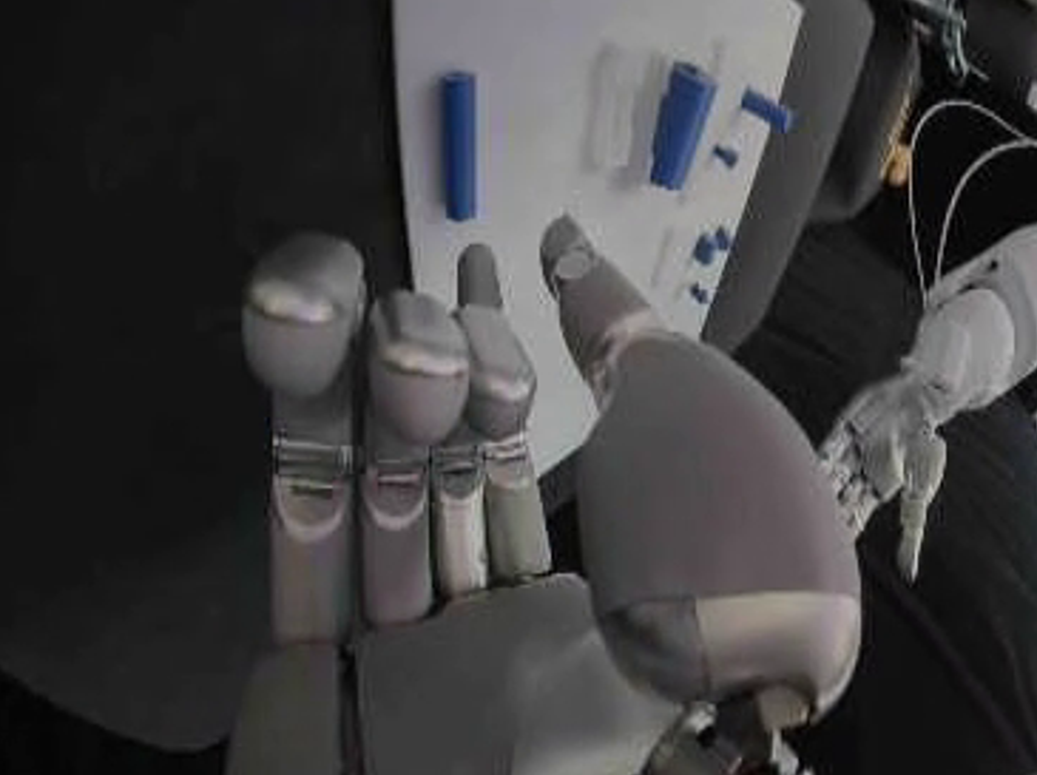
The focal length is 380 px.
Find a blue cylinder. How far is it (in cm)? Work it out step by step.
Pixel: (686, 106)
Endpoints: (661, 186), (696, 69)
Apparent span = √((696 − 661)² + (186 − 69)²) = 122 px
Actual span ≈ 6.1 cm
Depth = focal length × actual span ÷ apparent span = 380 × 6.1 ÷ 122 = 19.0 cm
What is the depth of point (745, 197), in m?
0.39
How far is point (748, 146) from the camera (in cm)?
32.4
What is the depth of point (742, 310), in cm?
64.4
